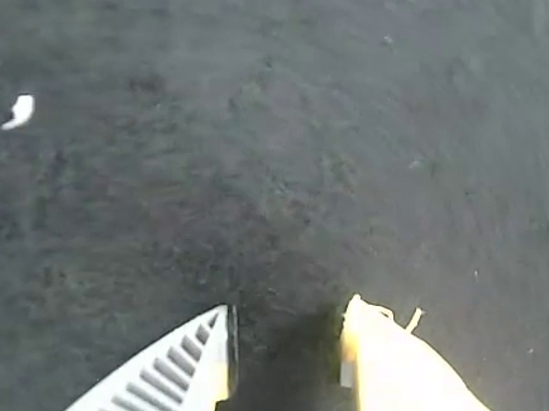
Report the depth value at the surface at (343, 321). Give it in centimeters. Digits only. 13.1
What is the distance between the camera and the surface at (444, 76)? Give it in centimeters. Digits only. 13.7
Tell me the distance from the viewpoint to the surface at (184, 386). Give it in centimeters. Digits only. 9.2
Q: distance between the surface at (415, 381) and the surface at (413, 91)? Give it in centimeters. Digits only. 6.7
